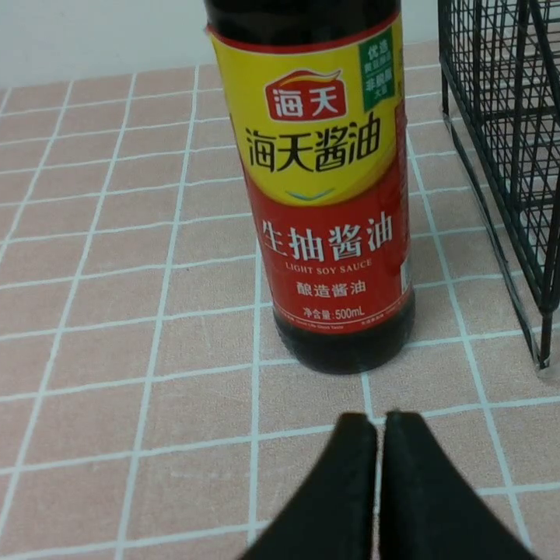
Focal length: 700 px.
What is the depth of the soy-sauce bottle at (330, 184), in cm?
25.4
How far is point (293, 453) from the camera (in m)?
0.283
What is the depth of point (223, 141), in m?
0.463
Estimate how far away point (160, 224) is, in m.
0.402
